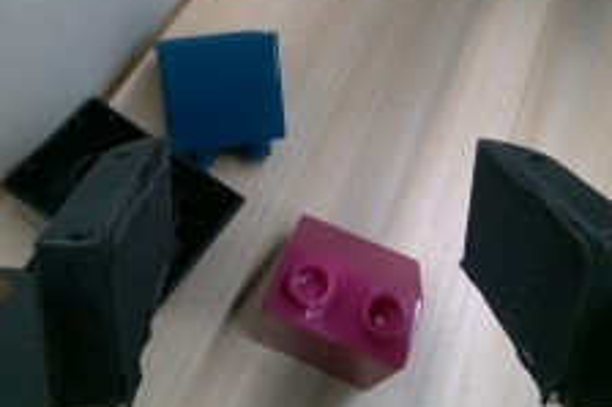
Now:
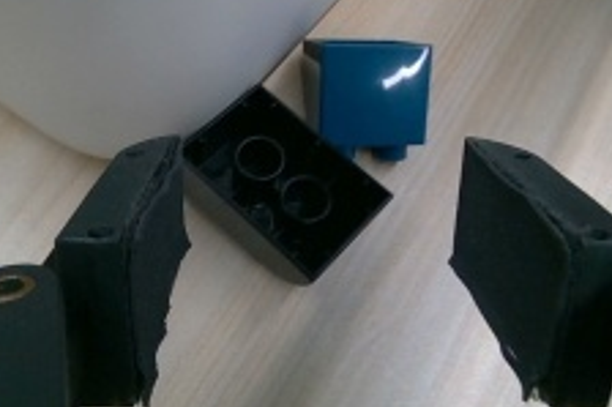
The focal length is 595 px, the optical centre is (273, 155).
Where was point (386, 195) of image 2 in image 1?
[238, 199]
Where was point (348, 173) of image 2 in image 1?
[197, 181]
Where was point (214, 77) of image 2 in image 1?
[29, 98]
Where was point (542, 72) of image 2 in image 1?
[412, 45]
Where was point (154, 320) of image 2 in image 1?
on the gripper
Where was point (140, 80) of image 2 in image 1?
out of view
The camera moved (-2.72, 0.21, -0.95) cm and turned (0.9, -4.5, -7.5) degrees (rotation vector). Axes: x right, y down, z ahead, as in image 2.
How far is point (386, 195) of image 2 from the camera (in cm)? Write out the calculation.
Match in image 1: (238, 199)
Lens distortion: small
Corrected for the turn = (238, 199) rotated by (-0.9, 4.5, 7.5) degrees = (279, 206)
Shift in x = 279 - 386 = -107 px
Pixels from centre = 279 - 273 = 6 px
Depth = (focal length · move right - pixels from centre · move ahead) / shift = (595 · (-2.72) - 6 · (-0.95)) / (-107) = (-1618.4 - (-5.7)) / (-107) = -1612.7 / (-107) = 15.1 cm
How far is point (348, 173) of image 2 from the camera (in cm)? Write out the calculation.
Match in image 1: (197, 181)
Lens distortion: small
Corrected for the turn = (197, 181) rotated by (-0.9, 4.5, 7.5) degrees = (241, 183)
Shift in x = 241 - 348 = -107 px
Pixels from centre = 241 - 273 = -32 px
Depth = (focal length · move right - pixels from centre · move ahead) / shift = (595 · (-2.72) - (-32) · (-0.95)) / (-107) = (-1618.4 - 30.4) / (-107) = -1648.8 / (-107) = 15.4 cm
